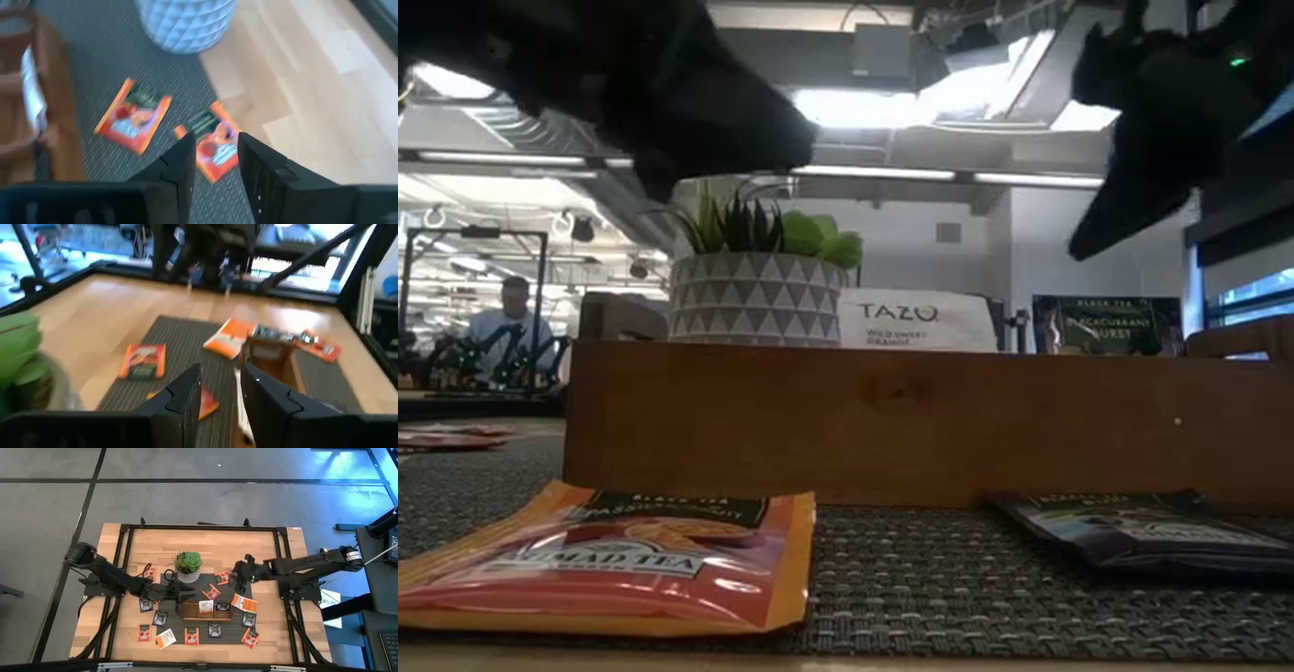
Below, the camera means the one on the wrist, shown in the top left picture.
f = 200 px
Prompt: Tell me the along-axis distance from the gripper's tips to the orange-red sachet near (212, 141). A rough figure will do.
Response: Around 116mm to go.

Prompt: Tell me if the tool tip is pointed at the orange-red sachet near (212, 141) with no more than 30mm of miss. Yes or no?
Response: no

